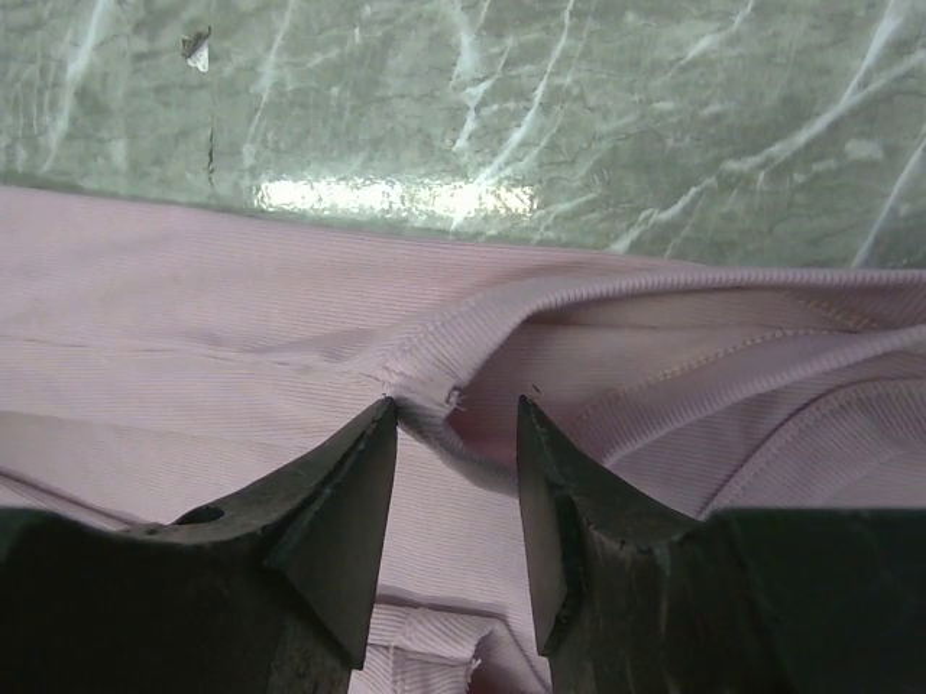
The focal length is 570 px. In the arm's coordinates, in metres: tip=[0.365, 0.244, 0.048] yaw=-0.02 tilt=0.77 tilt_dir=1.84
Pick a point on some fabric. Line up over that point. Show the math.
Fabric: at (184, 347)
Going straight down, the gripper lands at: (484, 389)
Error right in the image ~ -0.110 m
Error up in the image ~ 0.010 m
Image right, in the arm's axes = (cos(yaw), sin(yaw)) = (cos(-0.02), sin(-0.02)) = (1.000, -0.020)
Image up, in the arm's axes = (-sin(yaw), cos(yaw)) = (0.020, 1.000)
Move = error right * image right + error up * image up = -0.110 * (1.000, -0.020) + 0.010 * (0.020, 1.000) = (-0.110, 0.012) m
New position = tip + move = (0.365, 0.244) + (-0.110, 0.012) = (0.255, 0.256) m
Length of the move = sqrt((-0.110)**2 + 0.012**2) = 0.111 m
Already lined up (within 0.02 m)? 0.111 >= 0.02, so no
